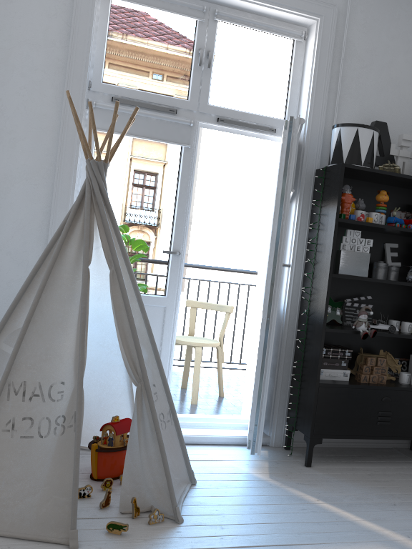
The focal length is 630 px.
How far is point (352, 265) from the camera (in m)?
3.563
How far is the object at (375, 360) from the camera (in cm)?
385.1
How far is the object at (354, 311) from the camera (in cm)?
383.0
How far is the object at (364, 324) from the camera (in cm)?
354.9
